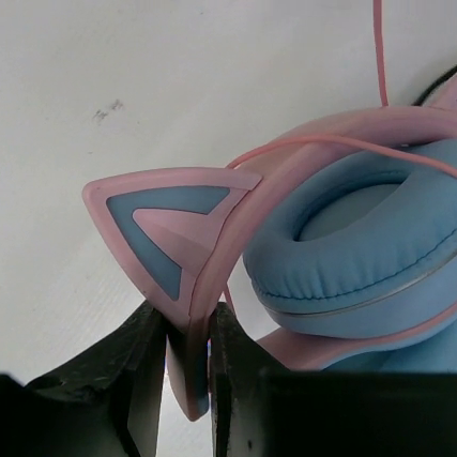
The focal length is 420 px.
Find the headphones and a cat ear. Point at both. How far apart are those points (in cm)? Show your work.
Headphones: at (374, 222), depth ≈ 13.5 cm
Cat ear: at (160, 218), depth ≈ 12.2 cm
Difference in the image plane ≈ 6.8 cm
Depth difference = 13.5 − 12.2 = 1.3 cm
Distance = √(difference in the image plane² + depth difference²) = √(6.8² + 1.3²) = 6.9 cm
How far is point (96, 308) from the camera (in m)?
0.348
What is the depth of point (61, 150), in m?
0.347
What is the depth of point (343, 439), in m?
0.031
